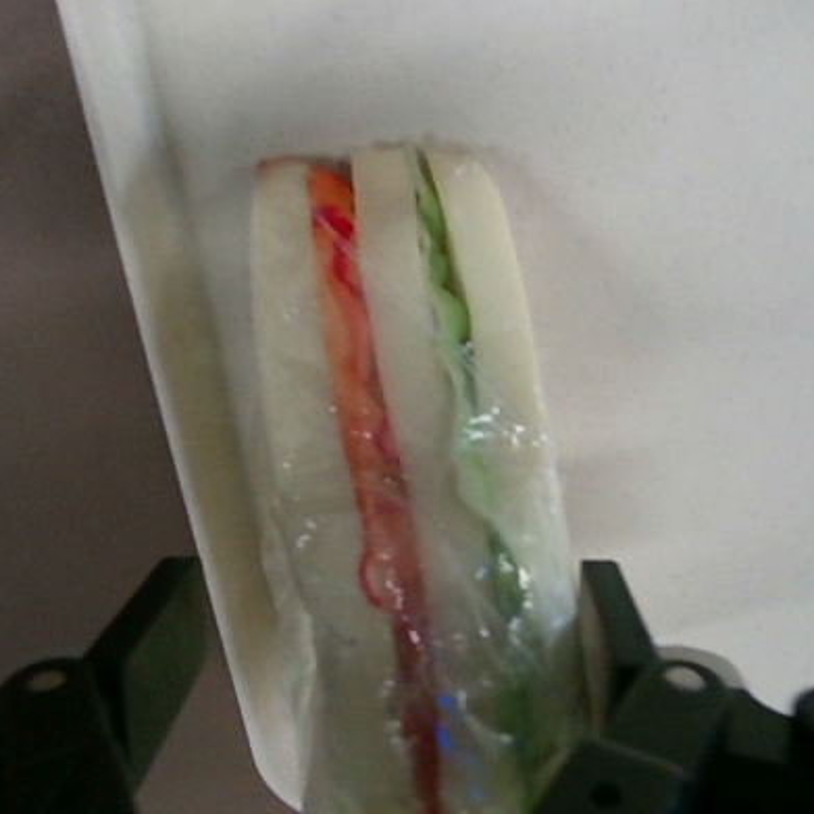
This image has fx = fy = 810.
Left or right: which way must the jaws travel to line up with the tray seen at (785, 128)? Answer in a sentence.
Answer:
Relative to the gripper, the tray seen at (785, 128) is on the right.
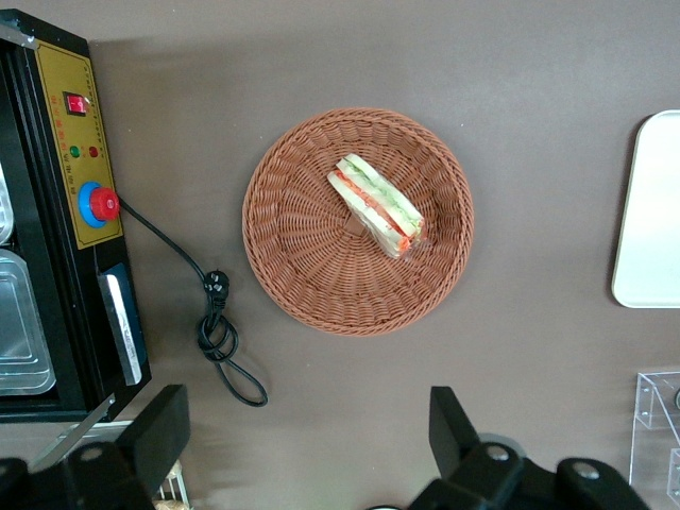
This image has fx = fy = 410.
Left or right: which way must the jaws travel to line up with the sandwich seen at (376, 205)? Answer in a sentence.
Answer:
Relative to the gripper, the sandwich seen at (376, 205) is on the right.
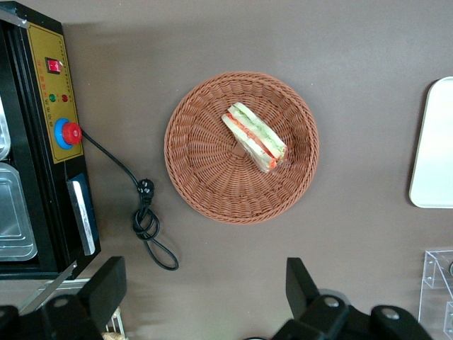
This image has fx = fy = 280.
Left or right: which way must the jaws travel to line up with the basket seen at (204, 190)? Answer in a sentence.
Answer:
Relative to the gripper, the basket seen at (204, 190) is on the left.
